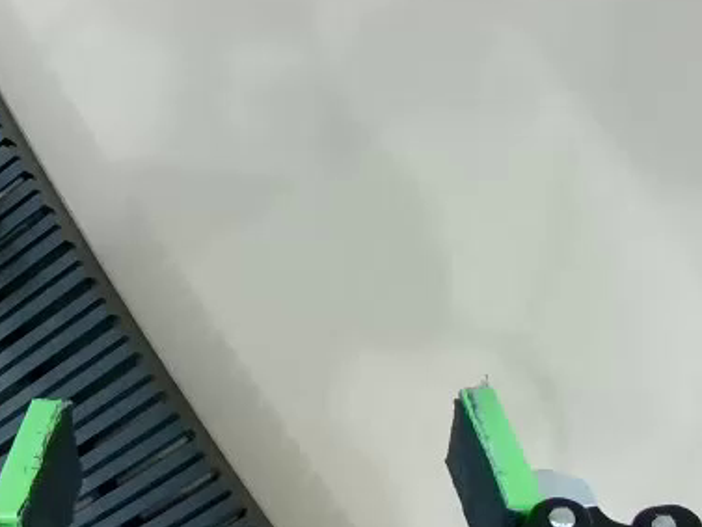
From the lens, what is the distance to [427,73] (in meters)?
0.253

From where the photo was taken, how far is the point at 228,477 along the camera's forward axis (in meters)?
0.226

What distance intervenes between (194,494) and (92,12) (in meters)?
0.194

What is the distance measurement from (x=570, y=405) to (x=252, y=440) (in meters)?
0.120

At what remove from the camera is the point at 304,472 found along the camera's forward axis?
0.794 ft

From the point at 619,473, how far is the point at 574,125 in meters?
0.137

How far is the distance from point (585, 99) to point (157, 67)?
171mm

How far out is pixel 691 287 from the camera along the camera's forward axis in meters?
0.250

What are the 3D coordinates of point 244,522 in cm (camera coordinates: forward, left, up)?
(21.9, 3.5, -8.9)

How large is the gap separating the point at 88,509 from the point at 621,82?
0.856ft

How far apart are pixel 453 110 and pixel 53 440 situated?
0.620ft

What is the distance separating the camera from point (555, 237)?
0.250m

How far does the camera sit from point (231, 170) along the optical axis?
0.249 meters

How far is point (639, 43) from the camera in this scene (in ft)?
0.839

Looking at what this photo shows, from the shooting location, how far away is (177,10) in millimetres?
252

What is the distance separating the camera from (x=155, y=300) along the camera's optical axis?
245mm

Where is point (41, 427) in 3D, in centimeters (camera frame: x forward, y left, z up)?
(11.9, 5.9, -3.3)

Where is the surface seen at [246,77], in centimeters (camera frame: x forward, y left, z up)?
(25.1, 3.9, 7.2)
